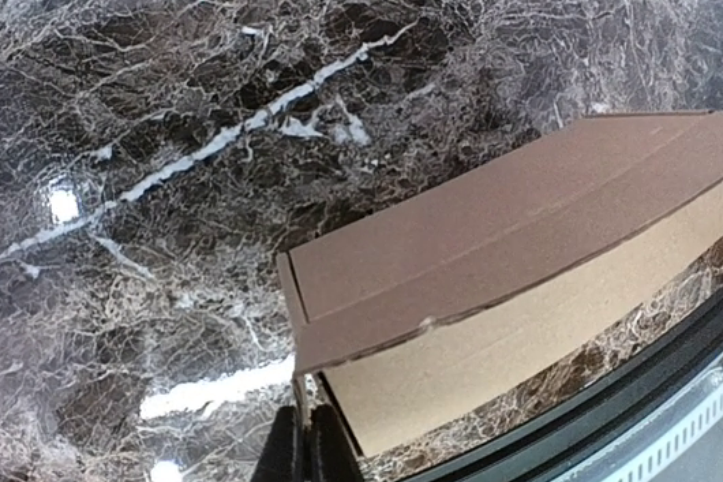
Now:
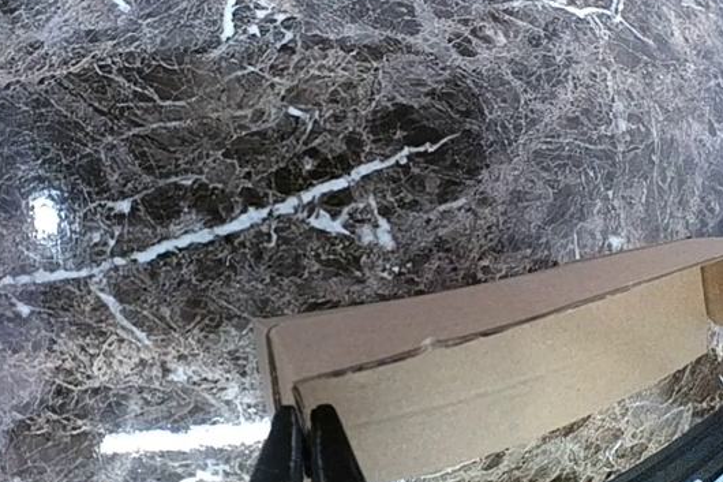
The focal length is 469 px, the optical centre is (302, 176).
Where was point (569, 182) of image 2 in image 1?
[540, 54]
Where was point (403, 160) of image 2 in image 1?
[363, 56]
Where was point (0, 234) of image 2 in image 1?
out of view
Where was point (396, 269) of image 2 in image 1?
[375, 162]
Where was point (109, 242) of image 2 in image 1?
[98, 188]
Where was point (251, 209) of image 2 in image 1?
[224, 129]
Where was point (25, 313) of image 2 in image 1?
[35, 274]
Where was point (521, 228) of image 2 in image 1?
[497, 105]
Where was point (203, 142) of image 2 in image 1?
[168, 77]
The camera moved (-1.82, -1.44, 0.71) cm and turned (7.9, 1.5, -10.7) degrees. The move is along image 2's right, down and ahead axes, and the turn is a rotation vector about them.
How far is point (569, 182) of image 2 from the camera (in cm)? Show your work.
Same point in image 1: (540, 54)
Lens distortion: too large to triangulate
Estimated depth ≈ 25.1 cm
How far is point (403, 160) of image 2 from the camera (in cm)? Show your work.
Same point in image 1: (363, 56)
Lens distortion: small
With the camera's turn undone = (363, 56) rotated by (-7.9, -1.5, 10.7) degrees = (364, 135)
Shift in x = 364 - 403 = -39 px
Pixels from centre = 364 - 302 = 62 px
Depth = (focal length · move right - pixels from centre · move ahead) / shift = (469 · (-1.82) - 62 · 0.71) / (-39) = (-853.58 - 44.02) / (-39) = -897.6 / (-39) = 23.0 cm
